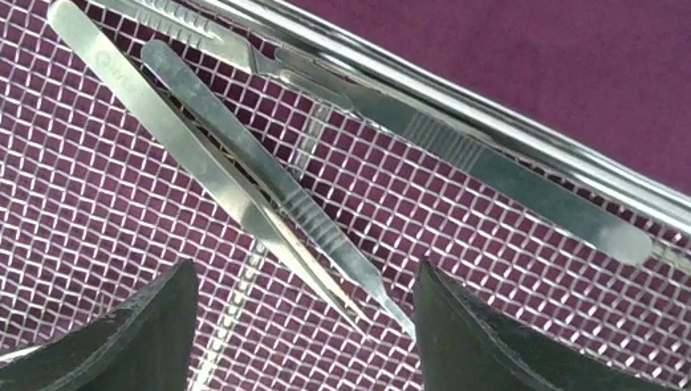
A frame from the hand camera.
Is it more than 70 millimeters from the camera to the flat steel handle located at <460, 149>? yes
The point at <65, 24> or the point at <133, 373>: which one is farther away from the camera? the point at <65, 24>
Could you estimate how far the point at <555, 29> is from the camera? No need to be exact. 164 millimeters
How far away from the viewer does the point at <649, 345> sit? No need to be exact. 188 millimeters
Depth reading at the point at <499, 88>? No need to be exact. 168 millimeters
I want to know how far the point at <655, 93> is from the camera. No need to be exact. 169 millimeters
